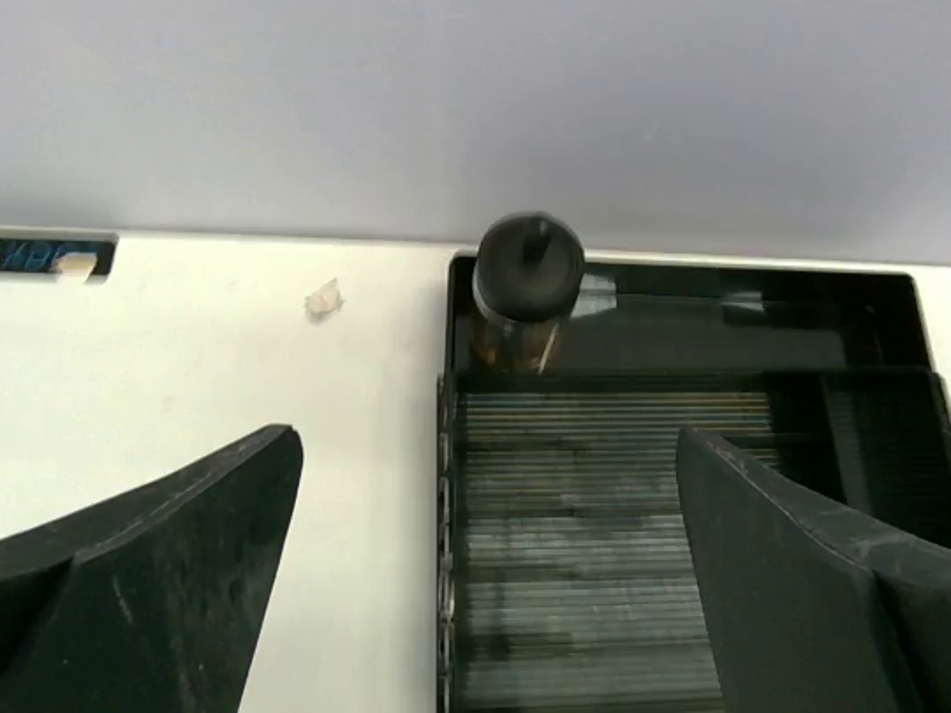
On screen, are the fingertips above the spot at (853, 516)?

yes

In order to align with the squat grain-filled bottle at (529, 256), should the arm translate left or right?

right

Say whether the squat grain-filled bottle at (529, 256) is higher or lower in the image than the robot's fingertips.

higher

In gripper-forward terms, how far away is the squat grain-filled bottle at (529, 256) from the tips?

21.5 centimeters

